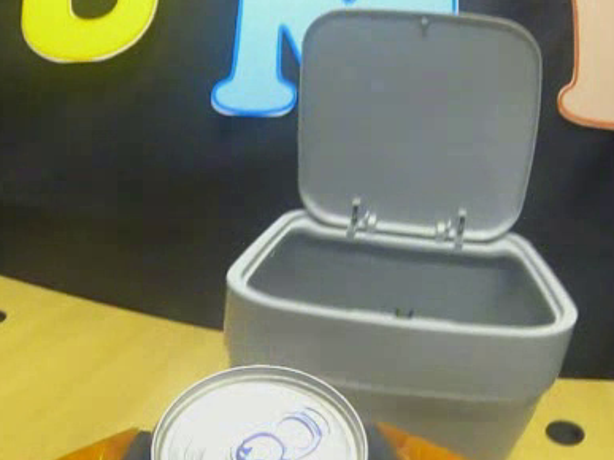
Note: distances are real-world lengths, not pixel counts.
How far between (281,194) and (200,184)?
0.114 m

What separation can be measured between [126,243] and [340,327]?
56.4cm

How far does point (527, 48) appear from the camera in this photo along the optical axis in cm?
35.4

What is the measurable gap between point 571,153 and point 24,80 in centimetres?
82.2

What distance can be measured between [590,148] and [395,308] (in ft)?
1.344

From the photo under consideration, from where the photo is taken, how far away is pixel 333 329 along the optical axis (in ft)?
0.790

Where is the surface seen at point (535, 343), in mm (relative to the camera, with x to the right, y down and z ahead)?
(115, 64, 228)

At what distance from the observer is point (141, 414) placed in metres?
0.494

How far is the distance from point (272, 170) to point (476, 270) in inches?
13.15

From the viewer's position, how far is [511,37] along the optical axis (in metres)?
0.352

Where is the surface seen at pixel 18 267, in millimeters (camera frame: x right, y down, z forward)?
(-496, 77, 769)

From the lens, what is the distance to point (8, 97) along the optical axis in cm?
68.3

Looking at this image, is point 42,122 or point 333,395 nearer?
point 333,395

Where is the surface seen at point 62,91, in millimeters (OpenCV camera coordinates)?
(-365, -238, 671)

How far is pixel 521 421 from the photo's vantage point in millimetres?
248

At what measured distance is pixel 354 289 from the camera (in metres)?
0.451

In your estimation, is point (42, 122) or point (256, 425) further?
point (42, 122)

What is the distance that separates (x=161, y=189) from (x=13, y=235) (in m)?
0.303

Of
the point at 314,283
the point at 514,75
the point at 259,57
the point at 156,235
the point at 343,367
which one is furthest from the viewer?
the point at 156,235

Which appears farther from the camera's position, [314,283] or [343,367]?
[314,283]

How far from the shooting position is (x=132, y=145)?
0.680 m

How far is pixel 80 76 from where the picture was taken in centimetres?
66.3

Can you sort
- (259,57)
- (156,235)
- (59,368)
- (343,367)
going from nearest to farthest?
(343,367)
(59,368)
(259,57)
(156,235)
